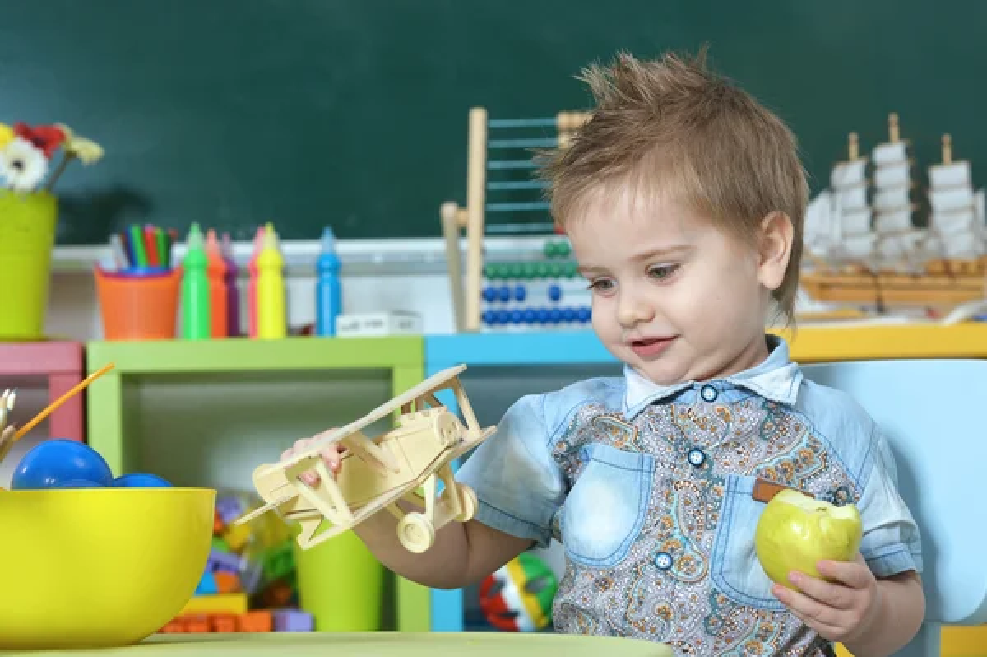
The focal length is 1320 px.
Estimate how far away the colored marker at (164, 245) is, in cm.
219.0
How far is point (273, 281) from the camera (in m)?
2.203
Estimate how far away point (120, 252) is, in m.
2.389
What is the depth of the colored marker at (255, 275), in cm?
226.6
